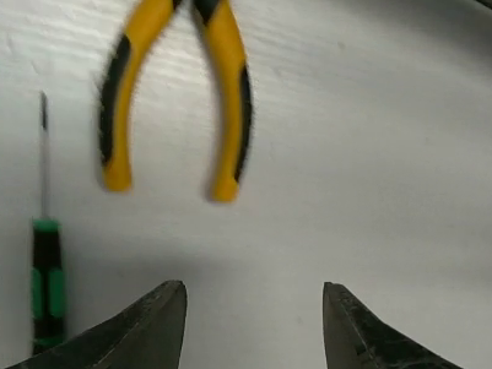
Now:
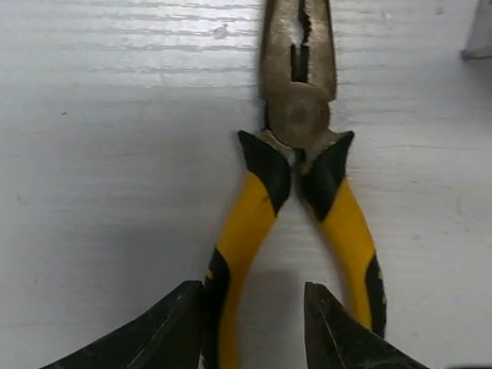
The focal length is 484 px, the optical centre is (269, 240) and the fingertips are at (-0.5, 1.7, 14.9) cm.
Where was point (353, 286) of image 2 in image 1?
[228, 86]
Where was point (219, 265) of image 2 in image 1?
[123, 46]
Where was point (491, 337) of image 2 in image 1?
[330, 168]
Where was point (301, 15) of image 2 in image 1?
out of view
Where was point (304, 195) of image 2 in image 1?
[194, 2]
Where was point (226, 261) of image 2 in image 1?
[130, 41]
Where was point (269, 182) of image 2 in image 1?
out of view
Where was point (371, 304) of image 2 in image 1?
[241, 102]
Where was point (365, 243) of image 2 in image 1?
[238, 48]
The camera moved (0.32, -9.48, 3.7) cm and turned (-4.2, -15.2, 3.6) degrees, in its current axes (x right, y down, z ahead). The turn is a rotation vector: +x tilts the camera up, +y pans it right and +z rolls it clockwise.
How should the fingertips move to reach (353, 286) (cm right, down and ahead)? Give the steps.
Same point in image 1: (228, 86)
Lens distortion: small
Without the rotation = (228, 86) rotated by (4.2, 15.2, -3.6) degrees = (347, 43)
Disparity in y = 43 - 286 = -243 px
Pixels from centre = 43 - 240 = -197 px
Depth = (focal length * move down - pixels from centre * move ahead) / disparity = (484 * (-9.48) - (-197) * 3.7) / (-243) = (-4588.32 - (-728.9)) / (-243) = -3859.42 / (-243) = 15.9 cm
Right of the camera = (x - centre x) * depth / focal length = (353 - 269) * 15.9 / 484 = 2.8 cm
Down from the camera = (y - centre y) * depth / focal length = (286 - 240) * 15.9 / 484 = 1.5 cm
From the fingertips = (right, down, depth) - fingertips = (2.8, 1.5, 15.9) - (-0.5, 1.7, 14.9) = (3.3, -0.2, 1.0) cm
Between the fingers? maybe
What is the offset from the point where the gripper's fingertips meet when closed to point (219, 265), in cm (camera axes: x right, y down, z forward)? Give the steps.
Same point in image 1: (123, 46)
Lens distortion: small
Without the rotation = (123, 46) rotated by (4.2, 15.2, -3.6) degrees = (241, 19)
Disparity in y = 19 - 265 = -246 px
Pixels from centre = 19 - 240 = -221 px
Depth = (focal length * move down - pixels from centre * move ahead) / disparity = (484 * (-9.48) - (-221) * 3.7) / (-246) = (-4588.32 - (-817.7)) / (-246) = -3770.62 / (-246) = 15.3 cm
Right of the camera = (x - centre x) * depth / focal length = (219 - 269) * 15.3 / 484 = -1.6 cm
Down from the camera = (y - centre y) * depth / focal length = (265 - 240) * 15.3 / 484 = 0.8 cm
From the fingertips = (right, down, depth) - fingertips = (-1.6, 0.8, 15.3) - (-0.5, 1.7, 14.9) = (-1.1, -0.9, 0.4) cm
Between the fingers? maybe
